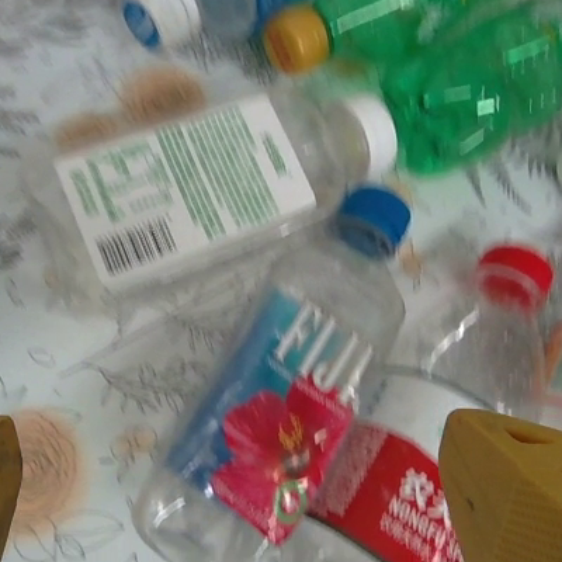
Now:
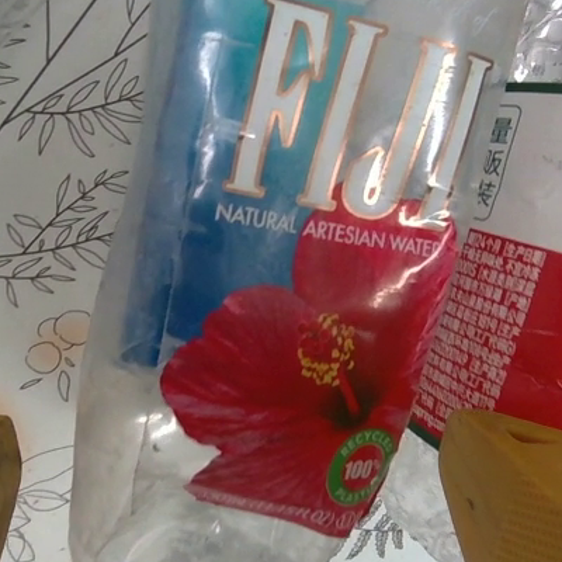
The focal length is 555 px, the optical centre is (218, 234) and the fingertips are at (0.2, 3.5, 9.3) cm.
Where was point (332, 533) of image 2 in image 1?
[269, 537]
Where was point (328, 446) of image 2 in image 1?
[280, 479]
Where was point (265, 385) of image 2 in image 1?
[263, 435]
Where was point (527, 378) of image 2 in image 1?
[368, 485]
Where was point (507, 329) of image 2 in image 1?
[366, 464]
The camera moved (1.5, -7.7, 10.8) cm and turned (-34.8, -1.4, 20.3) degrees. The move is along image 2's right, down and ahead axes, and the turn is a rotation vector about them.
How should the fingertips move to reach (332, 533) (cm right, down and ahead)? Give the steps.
Same point in image 1: (269, 537)
Lens distortion: small
With the camera's turn undone = (269, 537) rotated by (34.8, 1.4, -20.3) degrees = (311, 147)
Parallax in y = 147 − 533 = -386 px
Pixels from centre = 147 − 234 = -87 px
Depth = (focal length × move down − pixels from centre × move ahead) ÷ parallax = (555 × (-7.7) − (-87) × 10.8) ÷ (-386) = (-4273.5 − (-939.6)) ÷ (-386) = -3333.9 ÷ (-386) = 8.6 cm
Right of the camera = (x − centre x) × depth ÷ focal length = (332 − 218) × 8.6 ÷ 555 = 1.8 cm
Down from the camera = (y − centre y) × depth ÷ focal length = (533 − 234) × 8.6 ÷ 555 = 4.6 cm
Offset = (right, down, depth) − fingertips = (1.8, 4.6, 8.6) − (0.2, 3.5, 9.3) = (1.6, 1.1, -0.7) cm
Would the fingertips close on that exact spot? yes
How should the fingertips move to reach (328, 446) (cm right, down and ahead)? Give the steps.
Same point in image 1: (280, 479)
Lens distortion: small
With the camera's turn undone = (280, 479) rotated by (34.8, 1.4, -20.3) degrees = (308, 96)
Parallax in y = 96 − 446 = -350 px
Pixels from centre = 96 − 234 = -138 px
Depth = (focal length × move down − pixels from centre × move ahead) ÷ parallax = (555 × (-7.7) − (-138) × 10.8) ÷ (-350) = (-4273.5 − (-1490.4)) ÷ (-350) = -2783.1 ÷ (-350) = 8.0 cm
Right of the camera = (x − centre x) × depth ÷ focal length = (328 − 218) × 8.0 ÷ 555 = 1.6 cm
Down from the camera = (y − centre y) × depth ÷ focal length = (446 − 234) × 8.0 ÷ 555 = 3.1 cm
Offset = (right, down, depth) − fingertips = (1.6, 3.1, 8.0) − (0.2, 3.5, 9.3) = (1.4, -0.4, -1.3) cm
Would the fingertips close on that exact spot? yes
